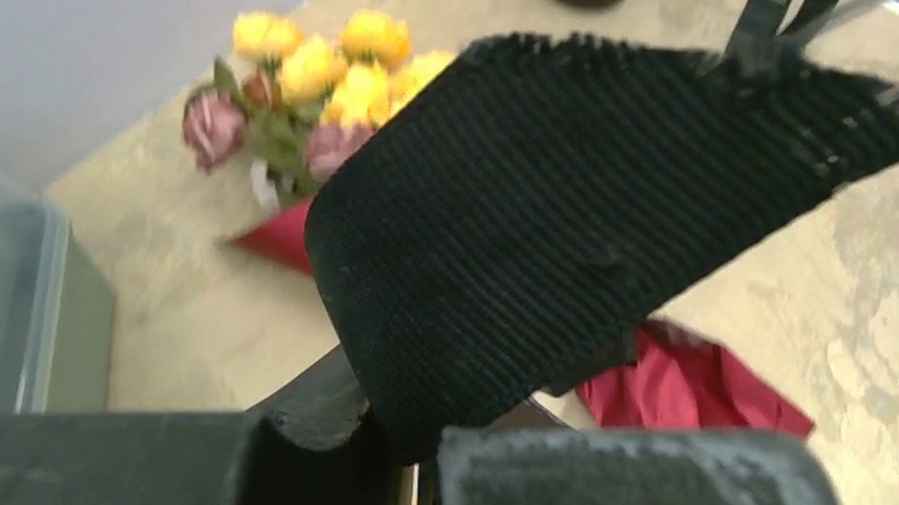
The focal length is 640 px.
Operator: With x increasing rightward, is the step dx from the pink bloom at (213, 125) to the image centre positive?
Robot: Yes
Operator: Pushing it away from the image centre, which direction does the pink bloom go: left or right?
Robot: Left
